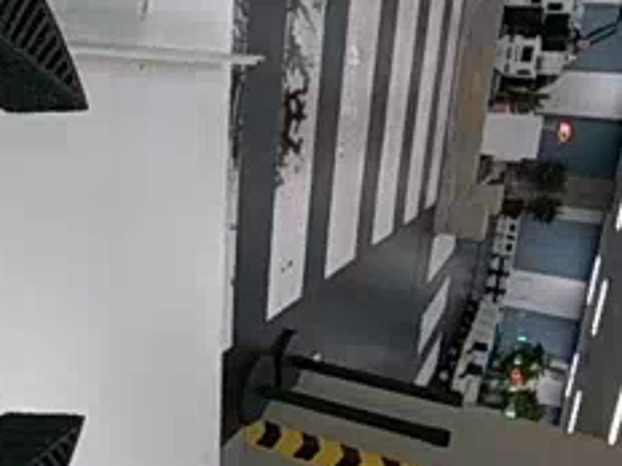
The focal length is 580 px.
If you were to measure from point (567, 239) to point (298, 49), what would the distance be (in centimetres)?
1319.0

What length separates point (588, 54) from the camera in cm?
1351.4

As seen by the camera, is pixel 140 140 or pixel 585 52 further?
pixel 585 52

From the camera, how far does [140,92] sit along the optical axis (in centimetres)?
47.0

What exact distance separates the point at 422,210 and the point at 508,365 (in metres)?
5.885

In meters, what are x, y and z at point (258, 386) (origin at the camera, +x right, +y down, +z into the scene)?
(-0.236, 0.696, 2.581)

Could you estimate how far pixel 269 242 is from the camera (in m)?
2.554

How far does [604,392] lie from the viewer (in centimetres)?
920.4

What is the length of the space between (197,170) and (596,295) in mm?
13625

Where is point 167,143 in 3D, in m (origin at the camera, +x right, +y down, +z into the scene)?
(-0.126, -0.079, 0.512)

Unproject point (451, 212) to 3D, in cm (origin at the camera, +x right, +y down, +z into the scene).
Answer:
(157.5, -21.9, 661.5)

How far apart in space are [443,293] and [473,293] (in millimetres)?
4973

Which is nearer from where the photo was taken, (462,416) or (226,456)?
(226,456)

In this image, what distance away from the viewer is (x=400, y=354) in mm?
5986

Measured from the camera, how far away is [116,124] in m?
0.449

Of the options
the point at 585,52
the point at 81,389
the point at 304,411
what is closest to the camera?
the point at 81,389

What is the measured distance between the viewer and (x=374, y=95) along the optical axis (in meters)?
3.610

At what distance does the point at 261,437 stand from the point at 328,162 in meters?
1.425

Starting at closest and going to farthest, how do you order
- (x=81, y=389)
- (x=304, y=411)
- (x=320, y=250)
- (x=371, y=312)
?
(x=81, y=389) → (x=304, y=411) → (x=320, y=250) → (x=371, y=312)

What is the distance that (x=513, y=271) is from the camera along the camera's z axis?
1467.1 centimetres

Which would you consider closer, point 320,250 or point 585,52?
point 320,250

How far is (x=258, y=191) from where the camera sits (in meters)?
2.384

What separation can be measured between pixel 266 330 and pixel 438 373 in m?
7.018
